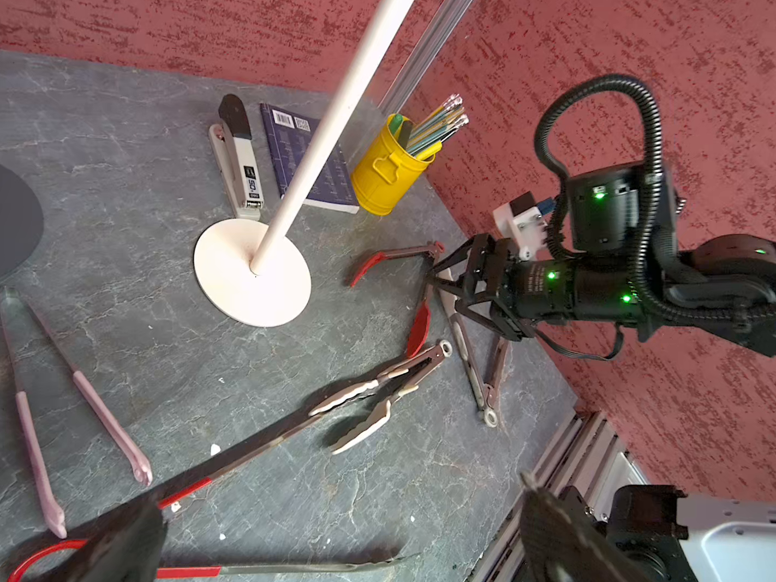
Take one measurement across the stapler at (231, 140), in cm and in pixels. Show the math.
Physical span ≈ 14.7 cm
Edge pixels: (223, 97), (246, 218)
Span in pixels = √((246 − 223)² + (218 − 97)²) = 123 px
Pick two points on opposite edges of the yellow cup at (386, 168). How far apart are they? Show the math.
Physical span ≈ 8.3 cm
Edge pixels: (366, 153), (410, 186)
Span in pixels = √((410 − 366)² + (186 − 153)²) = 55 px
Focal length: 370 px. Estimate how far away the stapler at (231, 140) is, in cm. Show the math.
Depth = focal length × physical span ÷ span in pixels = 370 × 14.7 ÷ 123 = 44.2 cm
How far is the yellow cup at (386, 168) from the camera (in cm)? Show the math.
Depth = focal length × physical span ÷ span in pixels = 370 × 8.3 ÷ 55 = 55.8 cm
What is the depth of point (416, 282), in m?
0.58
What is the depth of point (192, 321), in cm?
36.8
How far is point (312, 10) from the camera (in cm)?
56.4
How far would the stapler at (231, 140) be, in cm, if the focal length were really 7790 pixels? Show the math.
Depth = focal length × physical span ÷ span in pixels = 7790 × 14.7 ÷ 123 = 931.0 cm
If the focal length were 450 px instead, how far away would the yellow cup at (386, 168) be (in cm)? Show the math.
Depth = focal length × physical span ÷ span in pixels = 450 × 8.3 ÷ 55 = 67.9 cm
